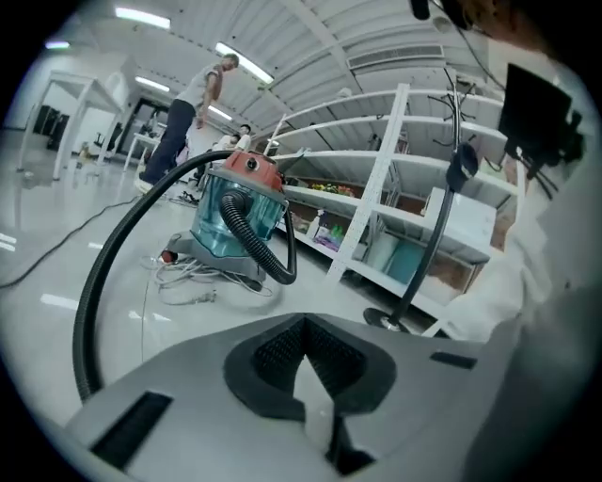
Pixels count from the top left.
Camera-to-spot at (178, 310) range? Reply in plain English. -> From the lens, the spot at (178, 310) is about 0.239 m away.
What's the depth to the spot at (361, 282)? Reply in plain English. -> Measured from the camera, the spot at (361, 282) is 1.259 m away.
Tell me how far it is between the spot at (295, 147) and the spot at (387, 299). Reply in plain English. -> In the real scene, the spot at (295, 147) and the spot at (387, 299) are separated by 2.540 m, point to point.
